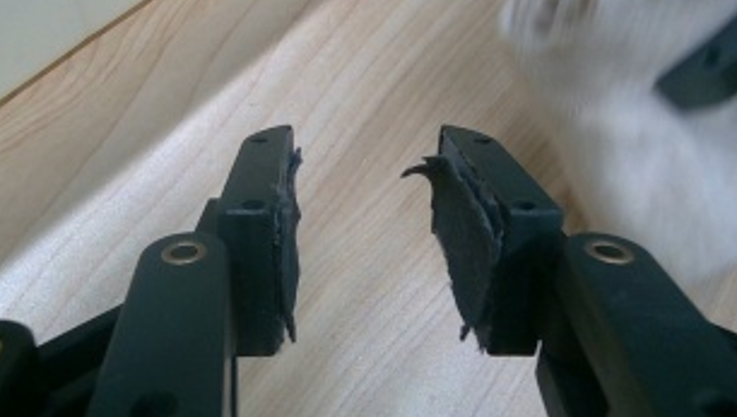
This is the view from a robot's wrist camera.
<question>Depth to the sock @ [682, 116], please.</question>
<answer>The depth is 12.7 cm.</answer>
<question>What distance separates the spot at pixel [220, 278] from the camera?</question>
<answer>Its depth is about 6.8 cm.</answer>
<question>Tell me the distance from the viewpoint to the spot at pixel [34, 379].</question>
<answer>Looks like 5.9 cm.</answer>
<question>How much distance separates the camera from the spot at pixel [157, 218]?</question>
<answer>14.8 cm or so.</answer>
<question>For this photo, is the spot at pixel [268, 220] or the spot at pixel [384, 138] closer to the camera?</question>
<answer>Closer: the spot at pixel [268, 220]</answer>
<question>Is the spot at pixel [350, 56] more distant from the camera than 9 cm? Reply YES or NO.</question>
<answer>YES</answer>
